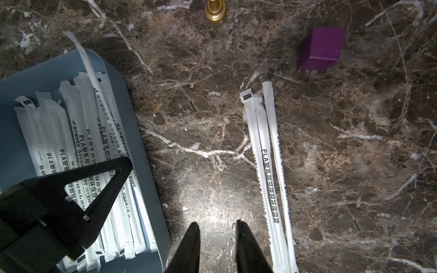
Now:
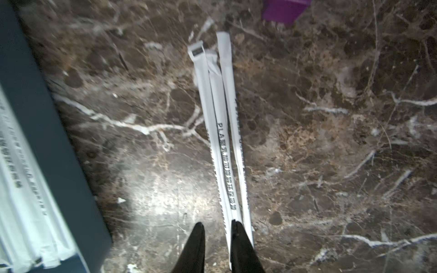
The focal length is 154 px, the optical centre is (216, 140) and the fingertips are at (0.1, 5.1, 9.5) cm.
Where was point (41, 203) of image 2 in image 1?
[127, 208]
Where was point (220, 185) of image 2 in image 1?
[265, 200]
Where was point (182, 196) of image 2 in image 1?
[232, 208]
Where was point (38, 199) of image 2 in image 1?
[126, 205]
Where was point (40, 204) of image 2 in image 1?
[127, 209]
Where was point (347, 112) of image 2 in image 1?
[382, 138]
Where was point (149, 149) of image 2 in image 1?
[208, 169]
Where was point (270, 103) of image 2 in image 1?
[307, 132]
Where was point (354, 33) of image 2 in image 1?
[383, 72]
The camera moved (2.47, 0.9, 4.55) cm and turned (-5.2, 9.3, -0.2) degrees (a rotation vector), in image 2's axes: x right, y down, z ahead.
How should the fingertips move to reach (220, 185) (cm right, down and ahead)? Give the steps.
Match in image 1: (265, 200)
Lens distortion: small, but non-square pixels can throw off triangulation
Depth by eye ≈ 16.5 cm
Right of the camera ≈ 0.5 cm
Down from the camera ≈ 4.5 cm
Offset = (right, down, depth) - fingertips = (0.5, 4.5, 16.5) - (0.1, 5.1, 9.5) = (0.4, -0.6, 7.0) cm
Between the fingers? no
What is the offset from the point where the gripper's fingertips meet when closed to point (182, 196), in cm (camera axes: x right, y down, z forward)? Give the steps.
Match in image 1: (232, 208)
Lens distortion: small
Corrected for the turn = (232, 208) rotated by (5.2, -9.3, 0.2) degrees = (207, 192)
Parallax in x = 207 - 182 = 25 px
Pixels from centre = 207 - 216 = -9 px
Depth = (focal length · move right - pixels from centre · move ahead) / parallax = (154 · 2.47 - (-9) · 4.55) / 25 = (380.38 - (-40.95)) / 25 = 421.33 / 25 = 16.9 cm
Right of the camera ≈ -3.7 cm
Down from the camera ≈ 5.7 cm
Offset = (right, down, depth) - fingertips = (-3.7, 5.7, 16.9) - (0.1, 5.1, 9.5) = (-3.8, 0.6, 7.4) cm
Between the fingers? no
